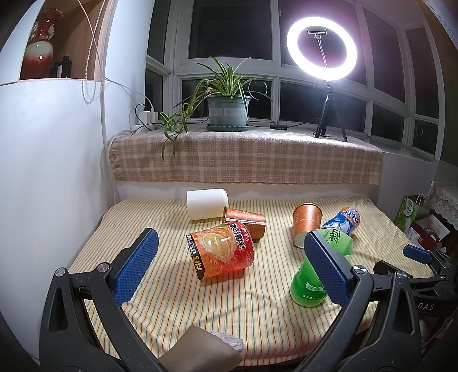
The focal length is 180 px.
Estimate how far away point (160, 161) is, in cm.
45.9
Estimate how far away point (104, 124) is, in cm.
41.4
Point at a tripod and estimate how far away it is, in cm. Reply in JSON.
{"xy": [329, 98], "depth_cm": 46.9}
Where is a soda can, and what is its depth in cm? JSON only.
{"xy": [347, 220], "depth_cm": 30.4}
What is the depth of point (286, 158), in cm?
45.6
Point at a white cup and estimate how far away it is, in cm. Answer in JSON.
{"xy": [204, 203], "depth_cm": 39.2}
